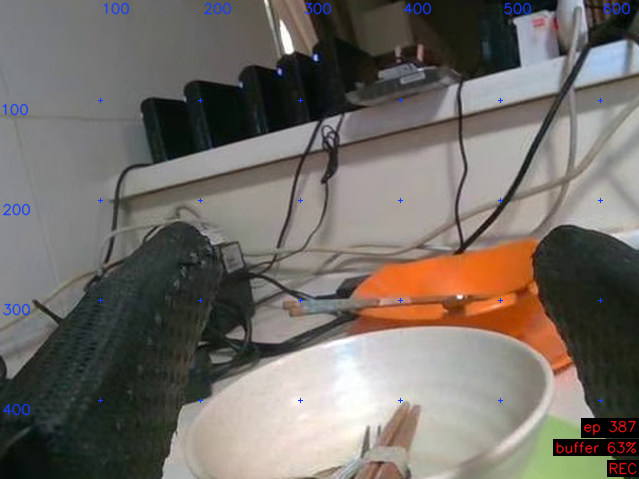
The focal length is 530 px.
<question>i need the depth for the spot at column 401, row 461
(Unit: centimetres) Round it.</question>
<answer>17 centimeters</answer>
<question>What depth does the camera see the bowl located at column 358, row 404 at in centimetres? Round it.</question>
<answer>30 centimeters</answer>
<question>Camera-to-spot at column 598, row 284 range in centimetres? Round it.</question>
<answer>8 centimeters</answer>
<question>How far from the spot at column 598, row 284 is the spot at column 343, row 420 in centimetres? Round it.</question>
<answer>24 centimeters</answer>
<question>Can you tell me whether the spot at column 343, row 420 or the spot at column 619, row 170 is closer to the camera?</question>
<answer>the spot at column 343, row 420</answer>
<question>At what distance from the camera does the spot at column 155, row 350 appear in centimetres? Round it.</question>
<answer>7 centimeters</answer>
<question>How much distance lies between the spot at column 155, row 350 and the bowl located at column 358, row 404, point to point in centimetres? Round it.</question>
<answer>24 centimeters</answer>
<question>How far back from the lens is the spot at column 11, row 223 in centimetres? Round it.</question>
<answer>66 centimeters</answer>
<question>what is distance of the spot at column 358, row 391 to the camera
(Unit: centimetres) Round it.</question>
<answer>30 centimeters</answer>
